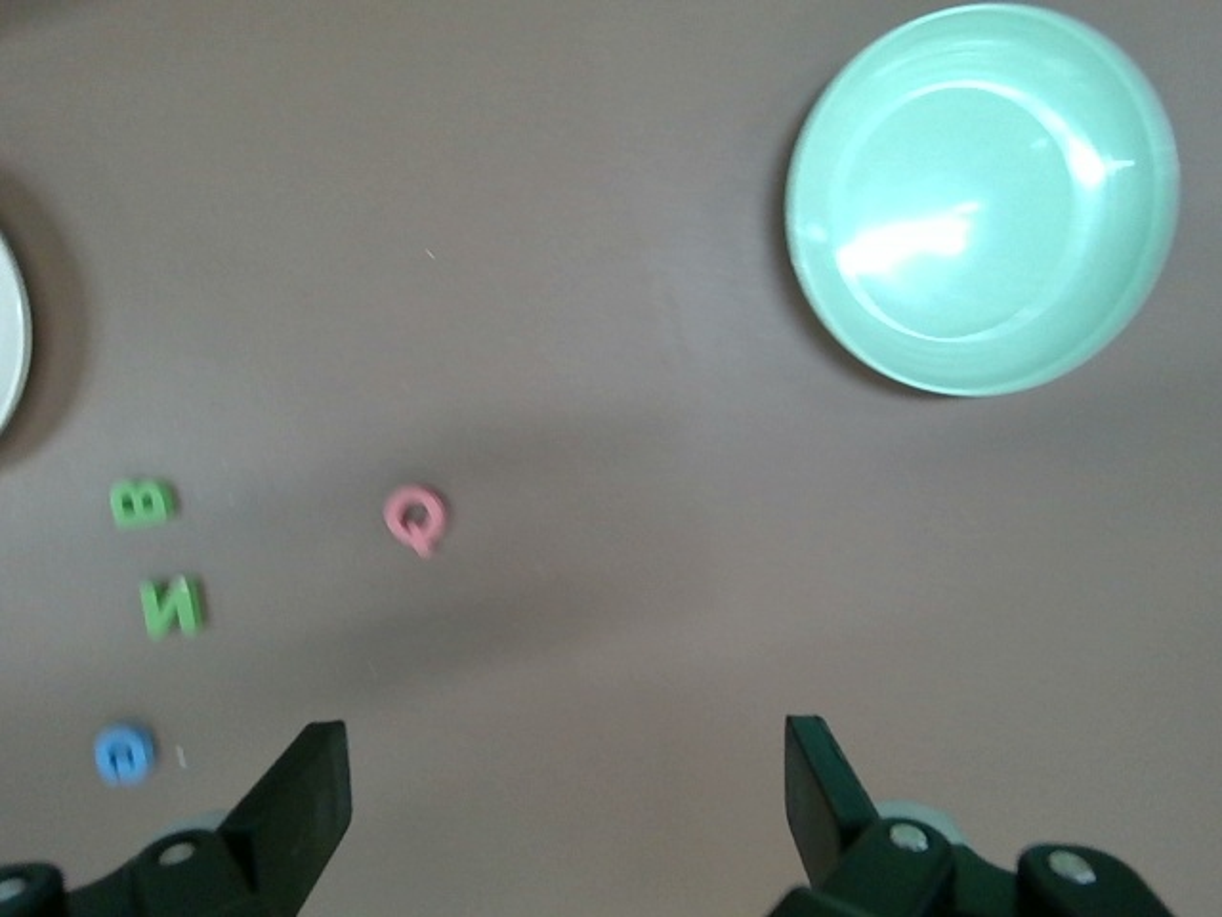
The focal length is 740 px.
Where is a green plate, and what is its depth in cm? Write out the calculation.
Location: (982, 199)
Endpoints: (787, 199), (1177, 199)
Apparent size = 1177 − 787 = 390 px
Real size ≈ 20.1 cm
Distance = focal length × real size ÷ apparent size = 740 × 20.1 ÷ 390 = 38.1 cm
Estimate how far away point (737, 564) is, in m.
0.426
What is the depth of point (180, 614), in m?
0.431
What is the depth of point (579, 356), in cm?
41.4
